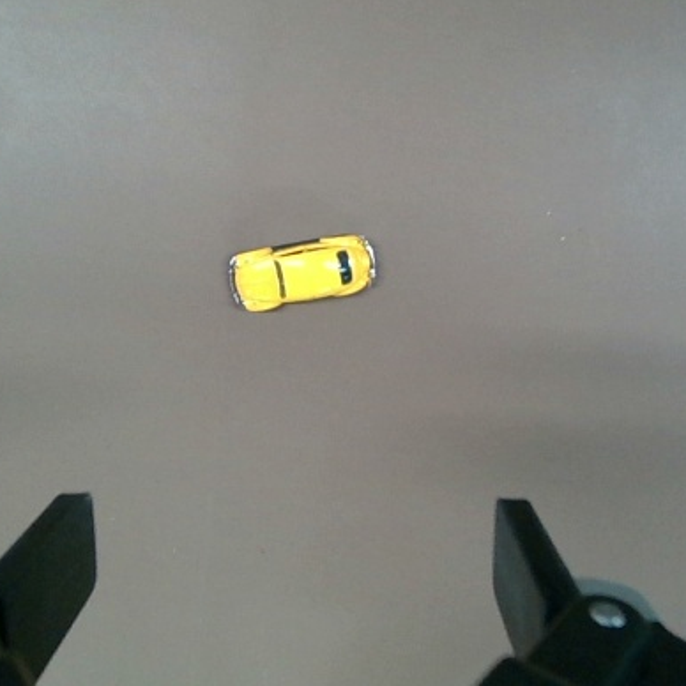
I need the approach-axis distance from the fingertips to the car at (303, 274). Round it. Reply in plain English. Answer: Along the gripper's pointing direction, the car at (303, 274) lies ahead of the fingertips by 35 centimeters.
